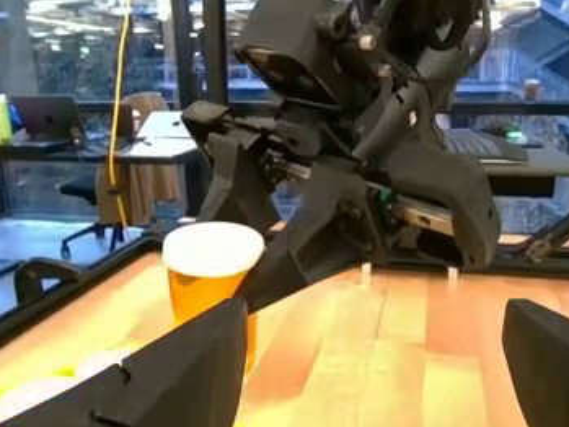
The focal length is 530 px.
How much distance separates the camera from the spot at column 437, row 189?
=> About 0.215 metres.
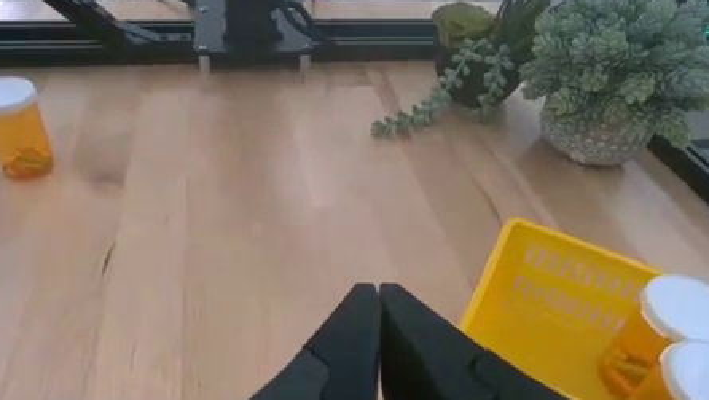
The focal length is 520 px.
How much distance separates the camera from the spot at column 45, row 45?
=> About 0.517 metres.
